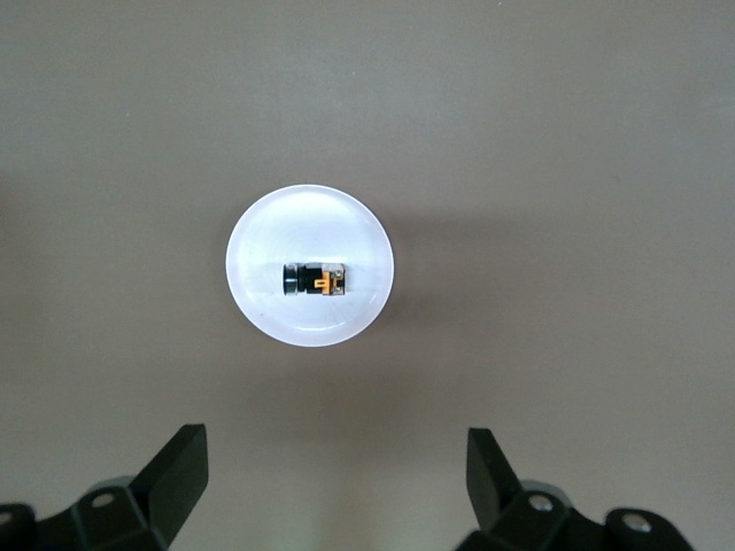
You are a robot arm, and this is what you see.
**Question:** Where in the image can you see the white plate?
**Answer:** <254, 277>

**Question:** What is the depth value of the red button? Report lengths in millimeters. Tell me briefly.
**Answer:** I can't find the red button in this picture.

